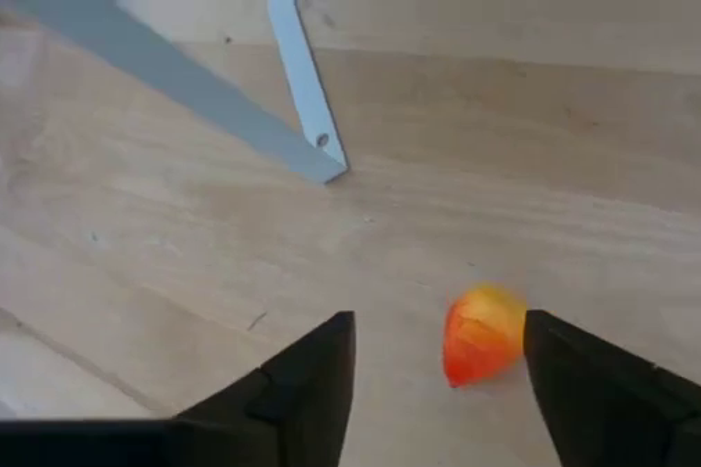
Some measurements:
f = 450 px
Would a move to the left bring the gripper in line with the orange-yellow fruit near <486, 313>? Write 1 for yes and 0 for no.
0
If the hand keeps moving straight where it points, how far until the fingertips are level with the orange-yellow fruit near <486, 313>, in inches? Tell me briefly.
1.1in.
